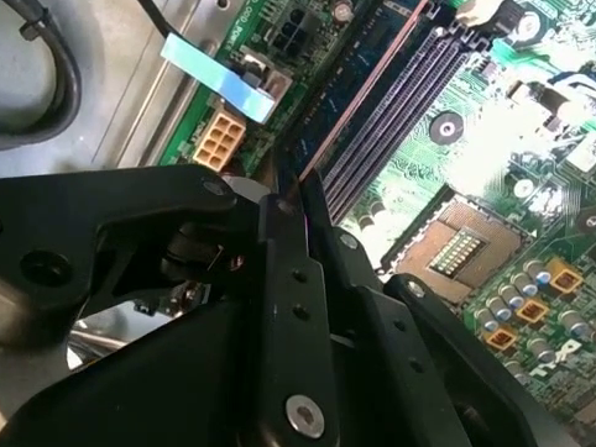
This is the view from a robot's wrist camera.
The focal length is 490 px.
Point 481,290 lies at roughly 210 mm from the camera.
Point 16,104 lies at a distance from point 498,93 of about 167 mm.
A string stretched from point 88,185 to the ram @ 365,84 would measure 76 mm.
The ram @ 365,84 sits 129 mm from the camera.
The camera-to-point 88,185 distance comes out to 88 mm.
